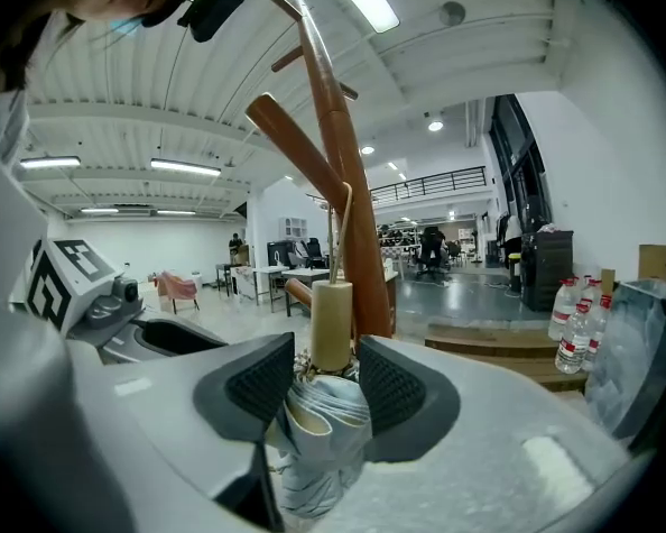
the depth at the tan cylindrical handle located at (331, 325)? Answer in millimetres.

109 millimetres

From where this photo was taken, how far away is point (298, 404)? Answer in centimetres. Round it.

9 centimetres

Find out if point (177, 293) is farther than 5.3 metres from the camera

No

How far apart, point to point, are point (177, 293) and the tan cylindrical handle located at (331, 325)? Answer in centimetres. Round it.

426 centimetres

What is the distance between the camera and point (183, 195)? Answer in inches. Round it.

140 inches

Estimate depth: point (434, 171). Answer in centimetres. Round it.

513 centimetres

